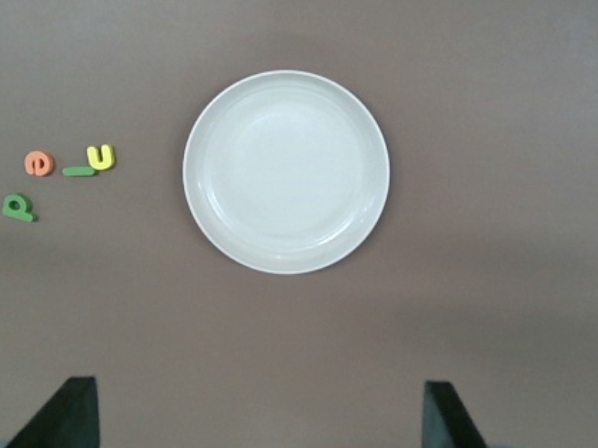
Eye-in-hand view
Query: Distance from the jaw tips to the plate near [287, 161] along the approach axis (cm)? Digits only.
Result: 39.7
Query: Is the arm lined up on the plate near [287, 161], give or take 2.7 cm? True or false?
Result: False.
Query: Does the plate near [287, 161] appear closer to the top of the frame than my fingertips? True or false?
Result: True.
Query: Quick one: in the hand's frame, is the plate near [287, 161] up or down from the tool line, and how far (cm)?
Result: 4.4 up
